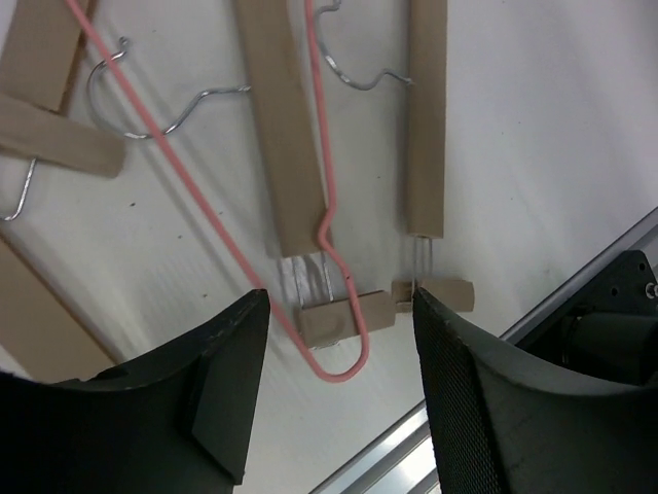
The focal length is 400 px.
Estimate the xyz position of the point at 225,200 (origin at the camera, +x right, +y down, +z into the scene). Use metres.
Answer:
(-0.059, -0.026, 0.219)

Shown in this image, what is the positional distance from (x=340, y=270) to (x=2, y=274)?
6.05 inches

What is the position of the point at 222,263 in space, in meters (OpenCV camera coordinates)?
(-0.060, 0.009, 0.217)

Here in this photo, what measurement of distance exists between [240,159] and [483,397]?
18.6cm

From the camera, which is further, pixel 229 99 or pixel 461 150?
pixel 461 150

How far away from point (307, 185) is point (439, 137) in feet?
0.313

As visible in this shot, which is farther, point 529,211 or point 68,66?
point 529,211

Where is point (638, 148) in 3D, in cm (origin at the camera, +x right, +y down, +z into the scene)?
(27.0, -8.7, 35.1)

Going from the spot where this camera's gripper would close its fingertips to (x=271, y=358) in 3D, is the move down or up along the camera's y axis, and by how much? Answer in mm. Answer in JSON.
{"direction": "down", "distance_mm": 43}

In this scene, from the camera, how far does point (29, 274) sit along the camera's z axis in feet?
0.574

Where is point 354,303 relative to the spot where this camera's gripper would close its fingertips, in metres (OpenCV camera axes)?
(0.010, 0.011, 0.067)

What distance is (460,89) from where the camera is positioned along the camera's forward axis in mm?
280

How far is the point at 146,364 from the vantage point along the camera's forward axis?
79 millimetres

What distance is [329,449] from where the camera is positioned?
0.234 meters

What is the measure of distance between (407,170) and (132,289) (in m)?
0.170

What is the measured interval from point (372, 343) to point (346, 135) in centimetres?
12.9

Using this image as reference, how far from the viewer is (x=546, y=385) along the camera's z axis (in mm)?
63

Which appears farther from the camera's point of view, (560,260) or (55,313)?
(560,260)

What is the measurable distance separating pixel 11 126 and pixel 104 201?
0.153 feet

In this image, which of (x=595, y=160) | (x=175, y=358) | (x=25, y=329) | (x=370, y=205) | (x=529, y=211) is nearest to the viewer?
(x=175, y=358)

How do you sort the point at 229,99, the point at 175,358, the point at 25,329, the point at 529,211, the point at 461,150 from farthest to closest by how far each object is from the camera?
1. the point at 529,211
2. the point at 461,150
3. the point at 229,99
4. the point at 25,329
5. the point at 175,358

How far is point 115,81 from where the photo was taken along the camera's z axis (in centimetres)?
20.2

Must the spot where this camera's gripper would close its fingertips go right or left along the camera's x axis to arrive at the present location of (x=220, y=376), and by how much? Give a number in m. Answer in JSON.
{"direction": "left", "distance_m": 0.027}

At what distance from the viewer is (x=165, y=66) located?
0.690 feet

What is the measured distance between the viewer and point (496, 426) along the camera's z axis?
6.7 centimetres

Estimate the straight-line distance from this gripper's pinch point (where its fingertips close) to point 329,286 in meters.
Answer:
0.088

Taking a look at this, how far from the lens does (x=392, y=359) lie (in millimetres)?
252
